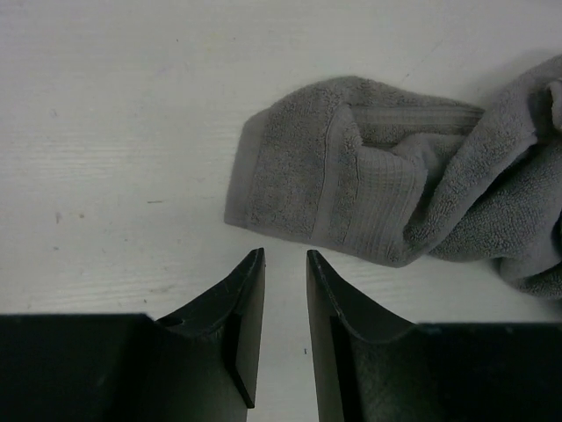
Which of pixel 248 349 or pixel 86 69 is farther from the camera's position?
pixel 86 69

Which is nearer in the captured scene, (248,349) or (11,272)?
(248,349)

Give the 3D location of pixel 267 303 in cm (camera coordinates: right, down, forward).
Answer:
(-1.4, 5.9, 23.3)

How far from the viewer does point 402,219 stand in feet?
0.641

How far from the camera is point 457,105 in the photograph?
0.218 m

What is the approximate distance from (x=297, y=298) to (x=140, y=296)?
0.105 metres

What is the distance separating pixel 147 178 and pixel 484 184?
20.0 centimetres

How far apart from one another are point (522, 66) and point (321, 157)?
15.2cm

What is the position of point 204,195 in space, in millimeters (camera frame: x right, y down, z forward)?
(-55, -14, 225)

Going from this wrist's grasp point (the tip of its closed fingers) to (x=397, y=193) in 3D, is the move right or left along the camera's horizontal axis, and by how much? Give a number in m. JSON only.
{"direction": "right", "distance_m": 0.062}

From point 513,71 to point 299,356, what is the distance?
0.788ft

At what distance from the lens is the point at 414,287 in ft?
0.779

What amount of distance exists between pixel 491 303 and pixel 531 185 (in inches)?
3.94

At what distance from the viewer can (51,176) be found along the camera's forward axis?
0.218m

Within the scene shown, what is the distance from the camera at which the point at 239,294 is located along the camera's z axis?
3.69 inches

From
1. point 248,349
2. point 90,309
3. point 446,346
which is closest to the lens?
point 446,346

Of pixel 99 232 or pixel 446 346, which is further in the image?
pixel 99 232

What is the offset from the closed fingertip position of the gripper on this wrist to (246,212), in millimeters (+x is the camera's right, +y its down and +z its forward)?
(-26, -21, 74)

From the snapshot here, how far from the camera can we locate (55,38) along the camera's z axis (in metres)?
0.211

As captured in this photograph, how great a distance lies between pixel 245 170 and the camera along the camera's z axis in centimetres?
22.2

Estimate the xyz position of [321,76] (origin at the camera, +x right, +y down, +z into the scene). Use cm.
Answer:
(2.2, -9.0, 22.2)

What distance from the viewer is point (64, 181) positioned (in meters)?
0.219

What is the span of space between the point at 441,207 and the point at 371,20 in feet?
0.420

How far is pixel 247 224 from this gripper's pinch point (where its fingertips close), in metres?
0.081

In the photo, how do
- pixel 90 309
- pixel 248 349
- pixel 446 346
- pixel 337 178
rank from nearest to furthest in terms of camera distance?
1. pixel 446 346
2. pixel 248 349
3. pixel 337 178
4. pixel 90 309

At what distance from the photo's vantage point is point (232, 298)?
91mm

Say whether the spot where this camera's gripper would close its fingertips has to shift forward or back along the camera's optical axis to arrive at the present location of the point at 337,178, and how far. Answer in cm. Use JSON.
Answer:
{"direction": "forward", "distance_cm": 5.7}
